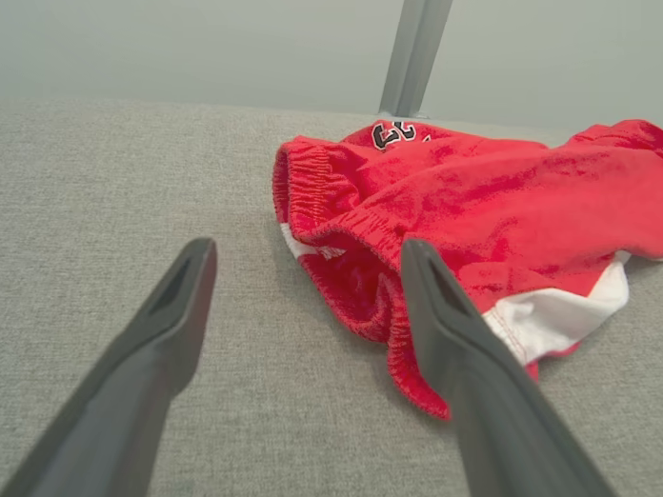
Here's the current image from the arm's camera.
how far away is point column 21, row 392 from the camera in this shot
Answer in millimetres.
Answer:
163
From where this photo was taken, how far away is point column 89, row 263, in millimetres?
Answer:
213
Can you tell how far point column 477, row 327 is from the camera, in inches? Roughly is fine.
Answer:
3
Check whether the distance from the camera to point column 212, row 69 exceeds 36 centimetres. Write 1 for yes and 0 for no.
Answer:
1
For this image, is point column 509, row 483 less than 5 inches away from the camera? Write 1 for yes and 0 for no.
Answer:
1
